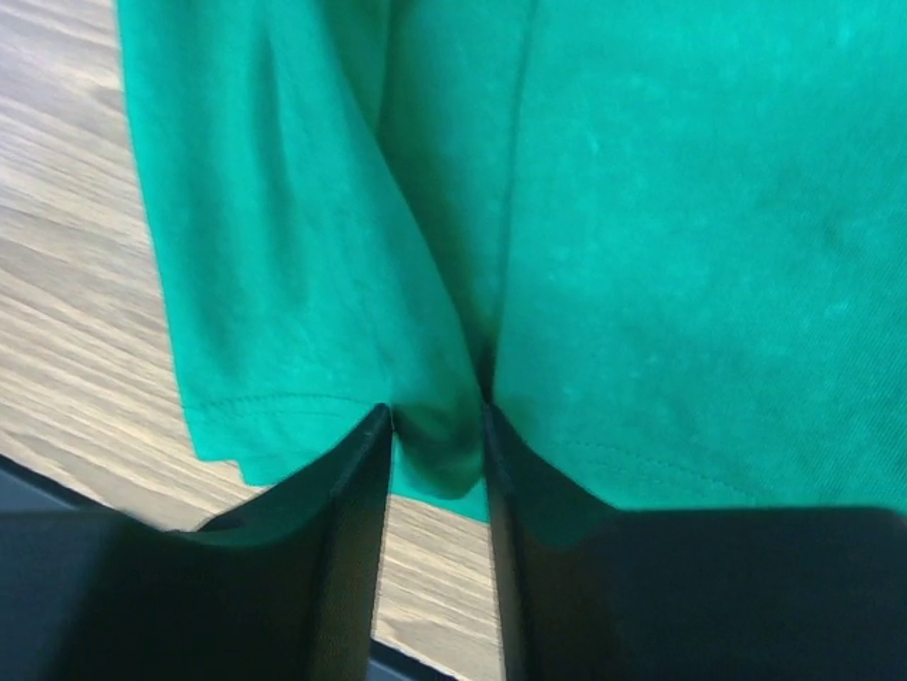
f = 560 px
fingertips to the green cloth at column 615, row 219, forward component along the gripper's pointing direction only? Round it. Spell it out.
Three centimetres.
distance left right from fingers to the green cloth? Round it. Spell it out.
Right by four centimetres.
